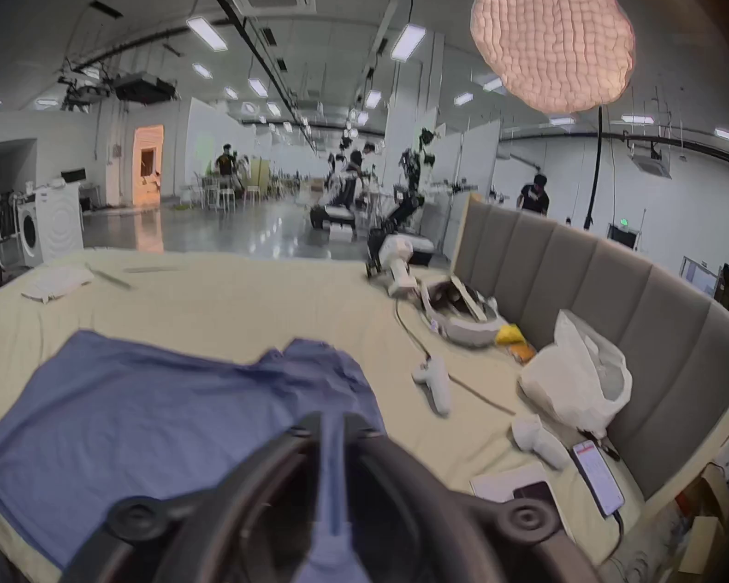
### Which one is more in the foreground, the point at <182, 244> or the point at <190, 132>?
point at <182, 244>

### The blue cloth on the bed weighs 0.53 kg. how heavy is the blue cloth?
The blue cloth weighs 0.53 kg.

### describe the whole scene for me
A gripper is over a bed-like surface with a cream cover, with a blue cloth spread on the left and a white bag, a phone and white handheld devices on the right by a grey padded headboard. Behind it is a big, bright indoor space with robot arms, a washing machine and a few people. A pale ridged lamp shade-like object hangs at the top right.

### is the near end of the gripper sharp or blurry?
It's blurry, while the things on the bed behind it are clearer.

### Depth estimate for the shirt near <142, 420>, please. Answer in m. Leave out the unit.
0.25

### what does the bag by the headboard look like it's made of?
It looks like thin white plastic.

